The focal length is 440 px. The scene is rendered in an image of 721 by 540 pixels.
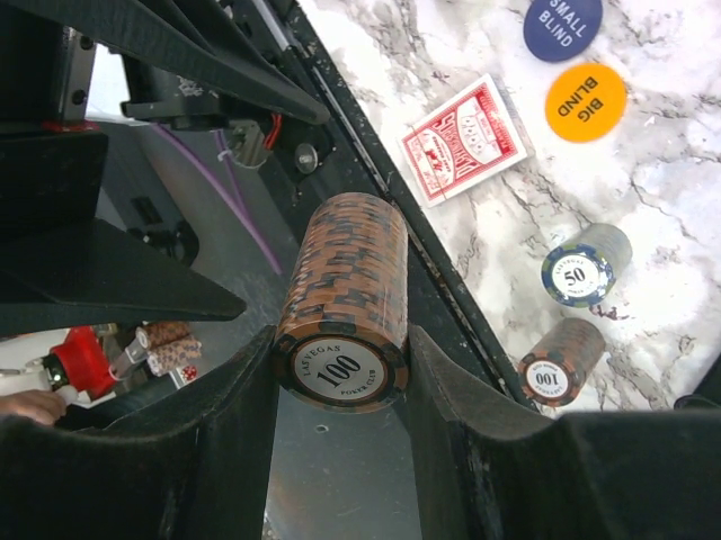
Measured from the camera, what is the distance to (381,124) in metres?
0.389

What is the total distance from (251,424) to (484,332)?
1.018 ft

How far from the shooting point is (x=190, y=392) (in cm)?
9.0

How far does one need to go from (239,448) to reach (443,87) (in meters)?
0.324

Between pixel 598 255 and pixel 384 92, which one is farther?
pixel 384 92

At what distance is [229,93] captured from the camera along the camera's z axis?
0.124 metres

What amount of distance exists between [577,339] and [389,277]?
22.4 cm

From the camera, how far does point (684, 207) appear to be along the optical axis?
27.2 cm

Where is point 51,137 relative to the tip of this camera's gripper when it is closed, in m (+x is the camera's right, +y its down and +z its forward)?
(-0.102, -0.066, 0.001)

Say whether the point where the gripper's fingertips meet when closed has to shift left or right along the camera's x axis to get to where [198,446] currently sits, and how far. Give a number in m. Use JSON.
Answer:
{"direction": "left", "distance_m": 0.023}

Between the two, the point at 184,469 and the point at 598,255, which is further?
the point at 598,255

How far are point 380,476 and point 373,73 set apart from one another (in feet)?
1.425

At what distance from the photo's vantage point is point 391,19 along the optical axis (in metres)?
0.356

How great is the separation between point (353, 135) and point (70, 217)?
0.949 feet

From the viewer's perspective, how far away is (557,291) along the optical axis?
270 millimetres

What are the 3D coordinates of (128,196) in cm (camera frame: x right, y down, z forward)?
(-33.8, -11.1, 63.0)

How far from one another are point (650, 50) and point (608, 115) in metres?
0.040

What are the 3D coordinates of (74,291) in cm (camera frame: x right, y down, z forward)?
(-9.8, 0.6, 14.8)

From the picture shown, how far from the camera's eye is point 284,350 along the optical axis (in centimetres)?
12.2

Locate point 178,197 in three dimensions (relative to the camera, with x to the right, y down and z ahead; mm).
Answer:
(-260, -106, 616)

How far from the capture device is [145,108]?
1.123 ft

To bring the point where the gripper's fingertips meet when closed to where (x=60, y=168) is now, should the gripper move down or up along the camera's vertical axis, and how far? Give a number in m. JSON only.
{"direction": "up", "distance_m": 0.058}

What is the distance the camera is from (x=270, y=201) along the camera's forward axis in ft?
1.648

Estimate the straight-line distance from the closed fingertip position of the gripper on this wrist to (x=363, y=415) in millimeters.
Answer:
385

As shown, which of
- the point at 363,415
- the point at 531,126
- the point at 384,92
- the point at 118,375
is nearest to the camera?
the point at 531,126

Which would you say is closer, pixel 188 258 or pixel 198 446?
pixel 198 446

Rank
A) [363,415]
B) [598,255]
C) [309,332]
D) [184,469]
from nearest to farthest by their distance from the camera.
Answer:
[184,469] → [309,332] → [598,255] → [363,415]
